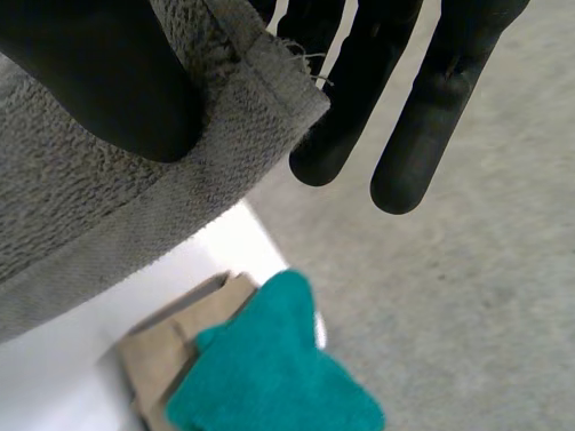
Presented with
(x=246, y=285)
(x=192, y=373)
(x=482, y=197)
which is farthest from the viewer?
(x=482, y=197)

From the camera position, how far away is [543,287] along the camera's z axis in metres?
0.65

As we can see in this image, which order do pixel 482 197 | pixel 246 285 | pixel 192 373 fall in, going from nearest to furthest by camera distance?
pixel 192 373
pixel 246 285
pixel 482 197

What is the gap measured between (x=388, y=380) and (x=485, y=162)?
39.0cm

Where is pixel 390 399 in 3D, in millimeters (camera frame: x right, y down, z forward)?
(172, 310, 782)

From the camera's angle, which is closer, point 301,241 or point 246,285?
point 246,285

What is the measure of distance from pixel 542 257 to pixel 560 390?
204 millimetres

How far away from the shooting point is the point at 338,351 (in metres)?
0.79

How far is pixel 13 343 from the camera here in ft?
1.09

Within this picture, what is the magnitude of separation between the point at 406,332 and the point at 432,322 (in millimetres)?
45

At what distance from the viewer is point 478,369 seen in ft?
2.35

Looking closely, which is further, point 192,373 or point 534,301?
point 534,301

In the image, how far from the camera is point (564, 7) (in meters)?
0.54

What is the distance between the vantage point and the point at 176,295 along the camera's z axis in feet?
1.66

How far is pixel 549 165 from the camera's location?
597mm

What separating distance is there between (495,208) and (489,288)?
12.1 centimetres

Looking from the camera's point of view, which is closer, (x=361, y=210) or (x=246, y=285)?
(x=246, y=285)

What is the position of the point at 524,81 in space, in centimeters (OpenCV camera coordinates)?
(29.9, -17.0, 58.0)

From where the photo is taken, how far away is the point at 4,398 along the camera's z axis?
311mm

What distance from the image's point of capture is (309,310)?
409mm

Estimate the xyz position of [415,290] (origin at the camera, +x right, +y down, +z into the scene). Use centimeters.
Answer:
(19.7, 11.6, 71.4)

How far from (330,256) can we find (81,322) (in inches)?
17.20

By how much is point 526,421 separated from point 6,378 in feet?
2.34
